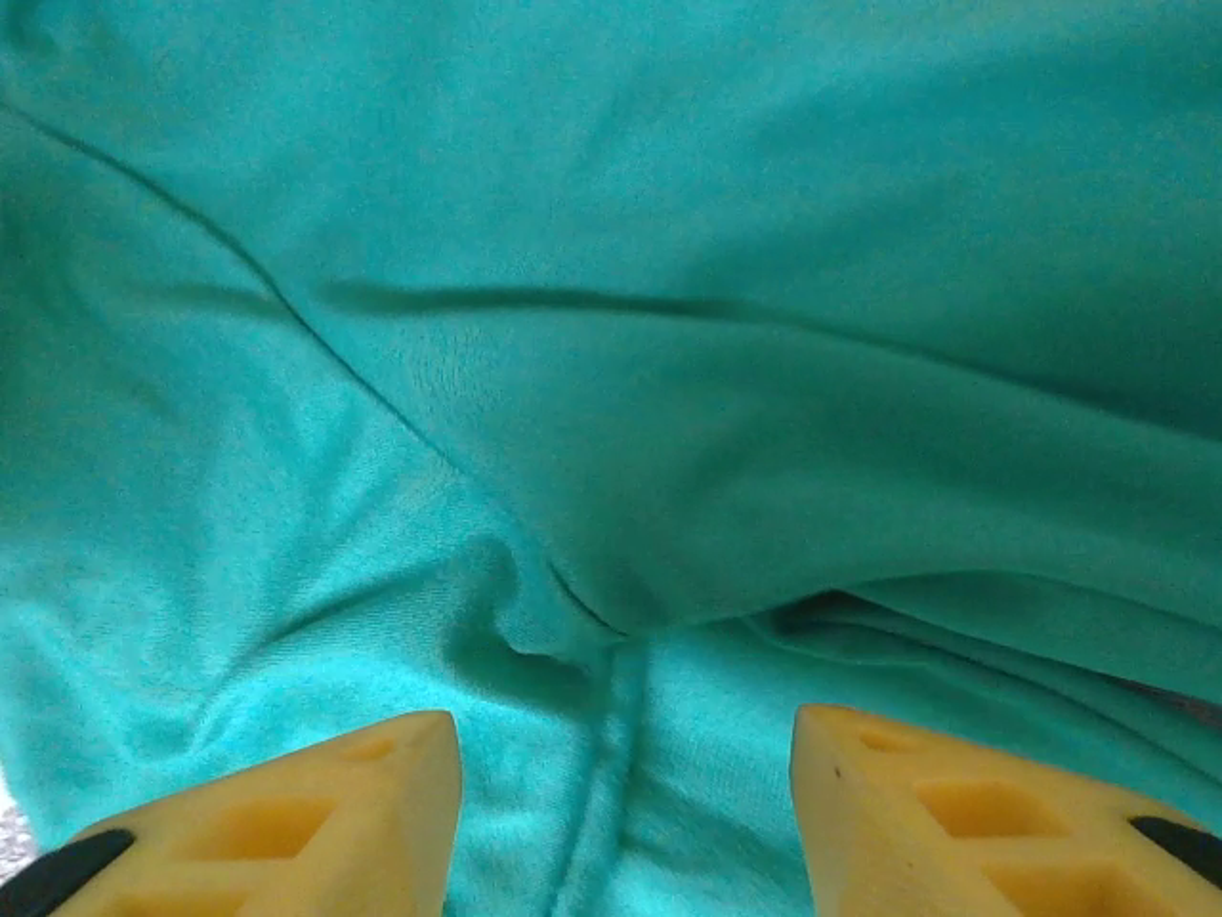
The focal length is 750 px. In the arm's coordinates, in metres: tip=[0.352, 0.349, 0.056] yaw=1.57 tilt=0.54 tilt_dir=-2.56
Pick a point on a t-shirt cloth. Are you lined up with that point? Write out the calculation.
T-shirt cloth: at (478, 354)
Spot straight below the gripper: (681, 675)
Offset right in the image ≈ -0.031 m
Offset up in the image ≈ 0.053 m
Image right, in the arm's axes = (cos(yaw), sin(yaw)) = (cos(1.57), sin(1.57)) = (0.001, 1.000)
Image up, in the arm's axes = (-sin(yaw), cos(yaw)) = (-1.000, 0.001)
Move = offset right × image right + offset up × image up = -0.031 × (0.001, 1.000) + 0.053 × (-1.000, 0.001) = (-0.053, -0.031) m
New position = tip + move = (0.352, 0.349) + (-0.053, -0.031) = (0.299, 0.318) m
Length of the move = √((-0.053)² + (-0.031)²) = 0.061 m
Lined up (within 0.02 m)? 0.061 ≥ 0.02, so no
